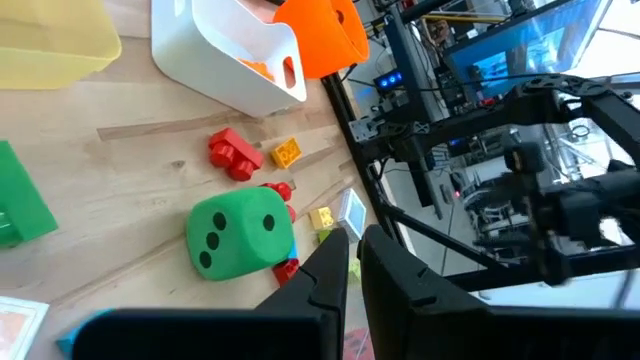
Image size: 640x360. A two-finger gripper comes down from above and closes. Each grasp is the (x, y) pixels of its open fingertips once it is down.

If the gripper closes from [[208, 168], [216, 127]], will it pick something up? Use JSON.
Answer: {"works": true}

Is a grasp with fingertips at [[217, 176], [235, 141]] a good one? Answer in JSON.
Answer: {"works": true}

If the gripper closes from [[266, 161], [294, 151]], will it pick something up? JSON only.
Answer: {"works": true}

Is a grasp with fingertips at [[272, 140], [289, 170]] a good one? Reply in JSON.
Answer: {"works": true}

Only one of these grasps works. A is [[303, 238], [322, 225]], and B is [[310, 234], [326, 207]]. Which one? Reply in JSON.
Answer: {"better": "B", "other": "finger_hits_object"}

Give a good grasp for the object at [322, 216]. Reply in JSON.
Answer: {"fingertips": [[314, 204], [324, 236]]}

